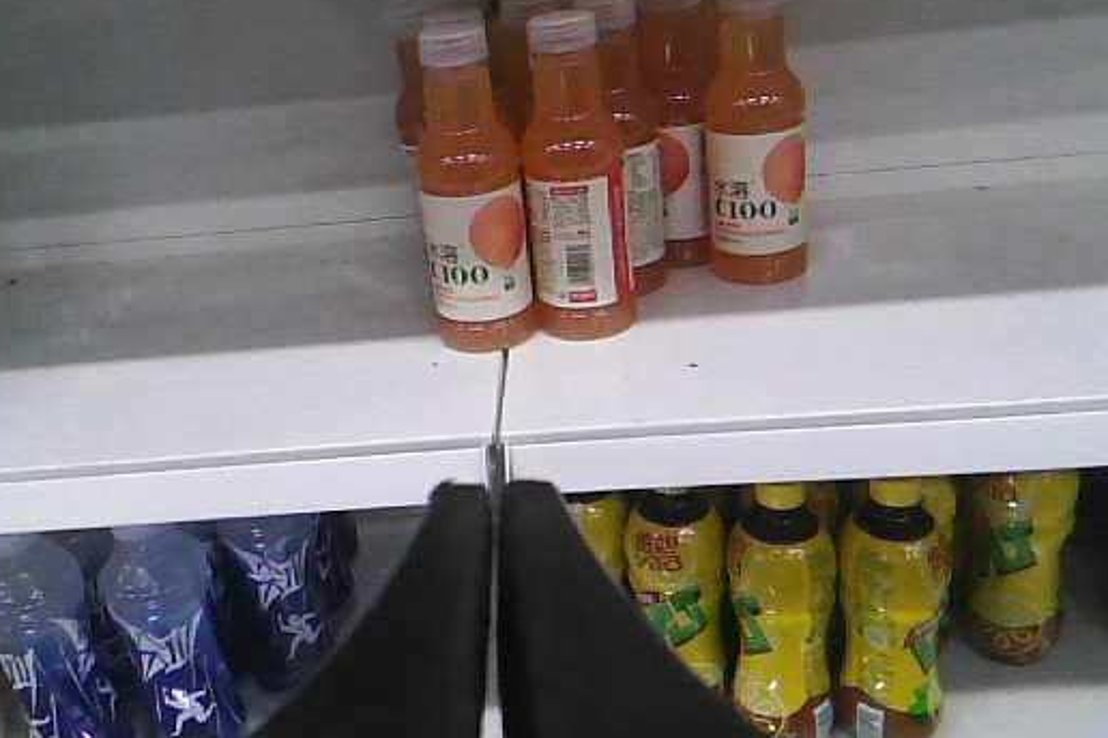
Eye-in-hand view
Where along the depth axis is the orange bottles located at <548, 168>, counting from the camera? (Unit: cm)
About 63.1 cm.
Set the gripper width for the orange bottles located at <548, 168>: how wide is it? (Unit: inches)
About 2.3 in, judging by the image.
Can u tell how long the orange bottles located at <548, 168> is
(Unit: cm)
Maybe 19.9 cm.
